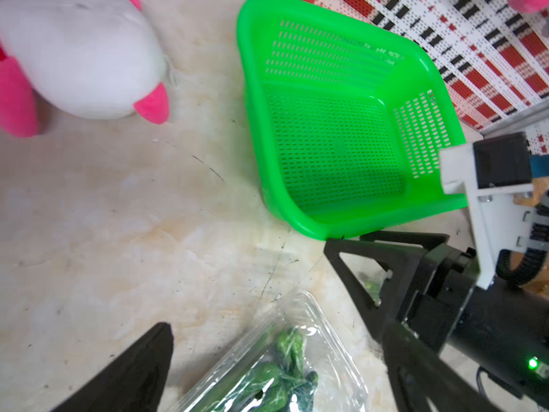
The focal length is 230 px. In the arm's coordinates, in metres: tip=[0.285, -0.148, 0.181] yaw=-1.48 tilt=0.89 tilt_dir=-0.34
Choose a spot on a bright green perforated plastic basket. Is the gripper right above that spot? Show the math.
Bright green perforated plastic basket: at (299, 222)
Spot straight below the gripper: (200, 304)
Offset right in the picture ≈ 0.062 m
Offset up in the picture ≈ 0.068 m
Picture right, in the arm's axes = (cos(yaw), sin(yaw)) = (cos(-1.48), sin(-1.48)) = (0.091, -0.996)
Picture up, in the arm's axes = (-sin(yaw), cos(yaw)) = (0.996, 0.091)
Move = offset right × picture right + offset up × picture up = 0.062 × (0.091, -0.996) + 0.068 × (0.996, 0.091) = (0.073, -0.056) m
New position = tip + move = (0.285, -0.148) + (0.073, -0.056) = (0.358, -0.204) m
Distance to move = √(0.073² + (-0.056)²) = 0.092 m
Lined up (within 0.02 m)? 0.092 ≥ 0.02, so no
